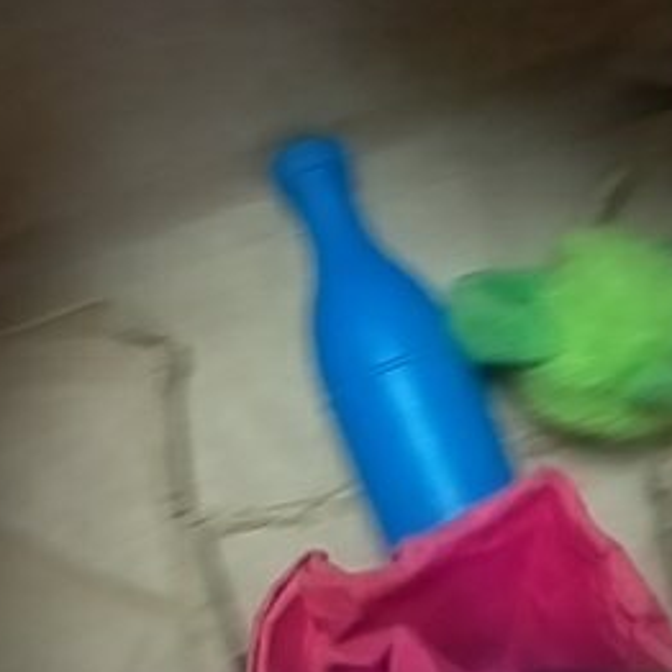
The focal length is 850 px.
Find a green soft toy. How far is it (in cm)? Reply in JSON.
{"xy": [637, 334], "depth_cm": 16.3}
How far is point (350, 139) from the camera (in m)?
0.195
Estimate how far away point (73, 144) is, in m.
0.178
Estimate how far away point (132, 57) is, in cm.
16.6
